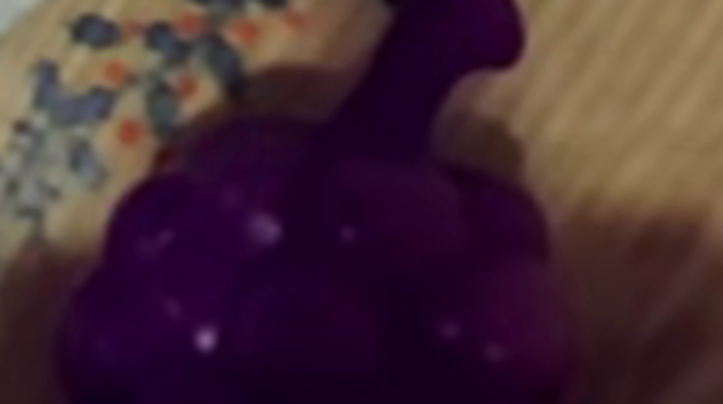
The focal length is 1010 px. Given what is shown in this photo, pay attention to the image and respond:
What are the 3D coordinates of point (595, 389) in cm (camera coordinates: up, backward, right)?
(-3.1, -15.9, 3.8)

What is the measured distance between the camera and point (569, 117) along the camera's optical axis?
0.494ft

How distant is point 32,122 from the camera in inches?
5.61

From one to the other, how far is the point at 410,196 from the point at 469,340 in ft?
0.055

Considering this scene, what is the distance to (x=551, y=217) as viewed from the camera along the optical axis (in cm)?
15.4

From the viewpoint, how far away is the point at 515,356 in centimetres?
10.8

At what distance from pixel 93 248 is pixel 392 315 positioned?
0.196 feet

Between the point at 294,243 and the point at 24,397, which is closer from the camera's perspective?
the point at 294,243

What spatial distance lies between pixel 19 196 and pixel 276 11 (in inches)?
1.86

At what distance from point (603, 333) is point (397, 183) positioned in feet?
0.210

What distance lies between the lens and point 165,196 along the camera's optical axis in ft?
0.369

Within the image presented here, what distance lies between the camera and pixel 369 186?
0.109m

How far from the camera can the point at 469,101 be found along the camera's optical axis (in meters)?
0.149

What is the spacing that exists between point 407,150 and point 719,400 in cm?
8.2

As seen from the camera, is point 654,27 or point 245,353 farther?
point 654,27

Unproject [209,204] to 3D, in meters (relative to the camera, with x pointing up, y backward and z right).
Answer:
(0.000, -0.110, -0.017)

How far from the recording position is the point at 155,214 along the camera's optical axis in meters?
0.112

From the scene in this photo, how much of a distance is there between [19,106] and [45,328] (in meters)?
0.034

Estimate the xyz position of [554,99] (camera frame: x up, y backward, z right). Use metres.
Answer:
(0.016, -0.150, 0.029)

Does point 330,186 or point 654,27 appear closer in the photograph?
point 330,186

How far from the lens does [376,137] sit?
0.375ft
